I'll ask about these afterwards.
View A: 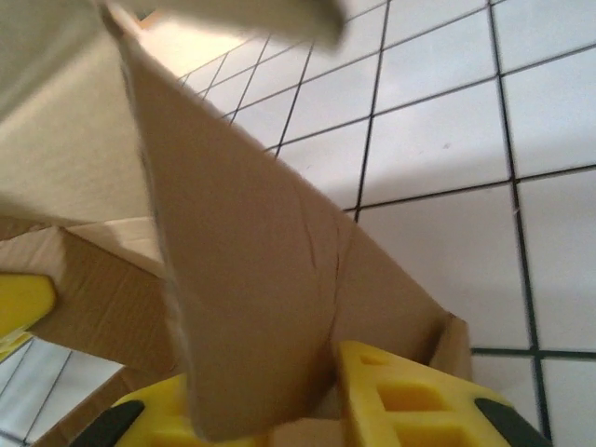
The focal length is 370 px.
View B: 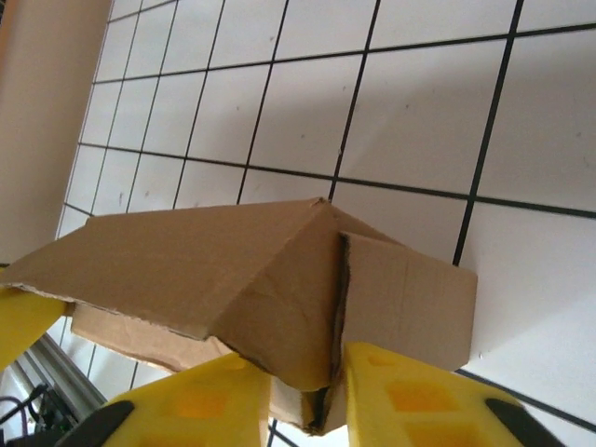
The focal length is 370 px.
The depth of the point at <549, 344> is 187 mm.
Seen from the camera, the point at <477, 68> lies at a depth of 228 mm.
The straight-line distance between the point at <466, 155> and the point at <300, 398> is 191 mm.
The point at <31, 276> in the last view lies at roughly 148 mm from the camera.
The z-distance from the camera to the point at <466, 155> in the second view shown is 225 mm.
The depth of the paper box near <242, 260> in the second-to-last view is 60 mm.
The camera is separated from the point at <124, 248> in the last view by 134 mm.
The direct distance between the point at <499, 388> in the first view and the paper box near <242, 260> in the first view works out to 156 mm.
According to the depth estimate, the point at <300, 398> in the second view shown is 88 mm from the camera.
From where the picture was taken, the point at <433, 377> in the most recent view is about 70 mm away.
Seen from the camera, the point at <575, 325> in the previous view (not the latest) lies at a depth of 159 mm.
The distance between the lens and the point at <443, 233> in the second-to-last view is 219 mm.
